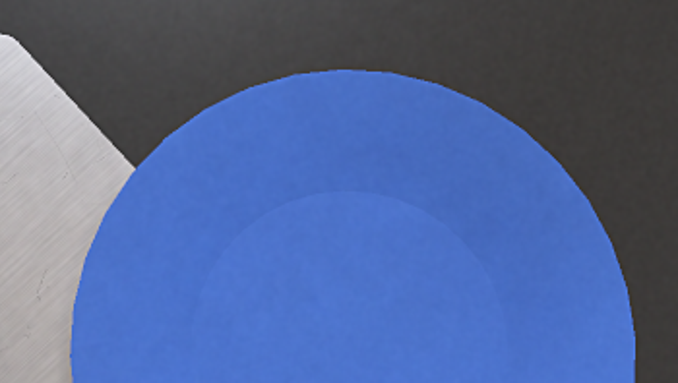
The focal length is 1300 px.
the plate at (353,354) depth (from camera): 612 millimeters
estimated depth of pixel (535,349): 622 millimeters
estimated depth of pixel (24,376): 591 millimeters
